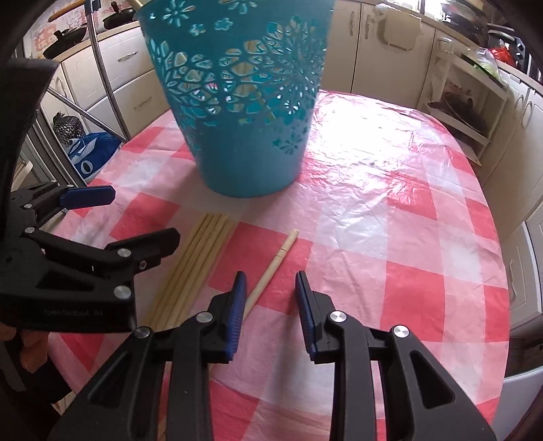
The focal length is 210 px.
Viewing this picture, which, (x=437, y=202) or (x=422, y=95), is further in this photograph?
(x=422, y=95)

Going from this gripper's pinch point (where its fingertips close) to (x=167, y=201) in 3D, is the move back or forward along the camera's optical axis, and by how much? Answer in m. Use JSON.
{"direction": "forward", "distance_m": 0.035}

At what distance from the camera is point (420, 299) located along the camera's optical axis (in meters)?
0.110

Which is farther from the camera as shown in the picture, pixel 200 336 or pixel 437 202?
pixel 437 202

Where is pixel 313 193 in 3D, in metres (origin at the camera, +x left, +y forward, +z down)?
(-0.034, 0.166, -0.028)

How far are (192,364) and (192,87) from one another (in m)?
0.122

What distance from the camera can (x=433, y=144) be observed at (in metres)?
0.213

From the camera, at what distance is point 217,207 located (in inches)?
6.29

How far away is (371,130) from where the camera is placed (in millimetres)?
225

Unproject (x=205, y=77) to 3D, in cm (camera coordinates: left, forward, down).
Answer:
(3.3, 7.9, -7.4)

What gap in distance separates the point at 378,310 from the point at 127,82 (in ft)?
4.451

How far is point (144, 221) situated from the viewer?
15.2 centimetres

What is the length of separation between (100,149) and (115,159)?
0.457 metres

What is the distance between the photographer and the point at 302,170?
0.596ft

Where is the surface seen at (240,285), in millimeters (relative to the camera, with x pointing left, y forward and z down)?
(17, 107, 31)

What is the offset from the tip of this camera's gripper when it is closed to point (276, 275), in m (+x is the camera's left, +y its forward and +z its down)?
(-0.002, -0.001, -0.007)

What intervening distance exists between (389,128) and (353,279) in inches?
8.96

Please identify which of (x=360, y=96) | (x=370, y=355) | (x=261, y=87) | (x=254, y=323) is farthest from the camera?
(x=360, y=96)

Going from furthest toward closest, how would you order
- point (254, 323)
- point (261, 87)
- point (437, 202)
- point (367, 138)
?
point (367, 138), point (437, 202), point (254, 323), point (261, 87)

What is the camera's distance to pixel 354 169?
0.182 meters

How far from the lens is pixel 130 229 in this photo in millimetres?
147

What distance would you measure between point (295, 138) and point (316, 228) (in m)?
0.065

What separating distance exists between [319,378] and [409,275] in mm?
91

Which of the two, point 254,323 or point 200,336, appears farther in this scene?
point 254,323

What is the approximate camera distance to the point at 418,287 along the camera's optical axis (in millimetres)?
115

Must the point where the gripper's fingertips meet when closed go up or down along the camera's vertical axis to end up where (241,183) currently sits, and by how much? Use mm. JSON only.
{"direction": "up", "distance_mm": 69}

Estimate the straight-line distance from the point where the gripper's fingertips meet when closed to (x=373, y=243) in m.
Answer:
0.077
